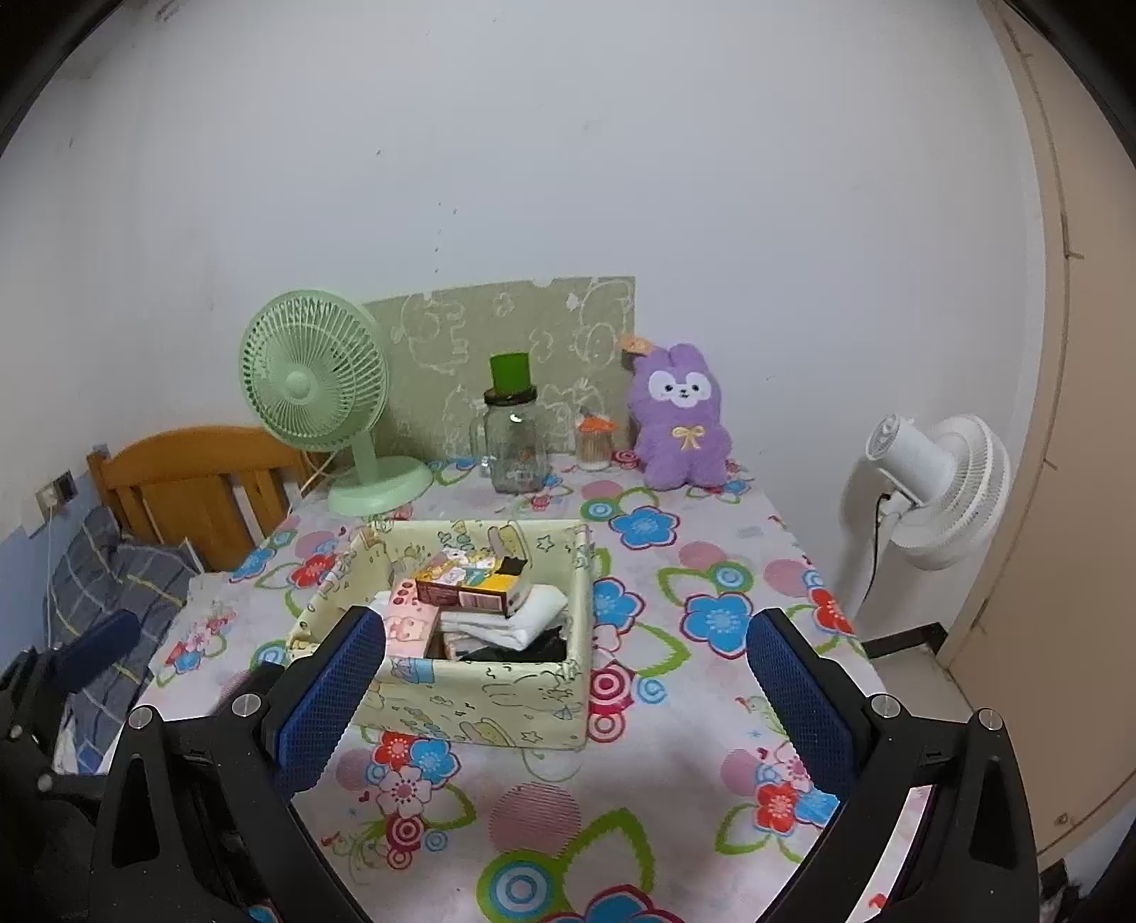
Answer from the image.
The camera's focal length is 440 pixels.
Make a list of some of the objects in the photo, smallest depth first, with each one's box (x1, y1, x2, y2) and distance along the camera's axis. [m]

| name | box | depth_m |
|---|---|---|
| pink box | [383, 580, 439, 657] | 0.277 |
| white folded cloth | [439, 584, 568, 651] | 0.300 |
| green electric fan | [239, 290, 432, 516] | 0.431 |
| glass jar | [470, 388, 549, 493] | 0.563 |
| purple plush toy | [628, 344, 732, 490] | 0.569 |
| small orange-lidded jar | [575, 414, 616, 471] | 0.614 |

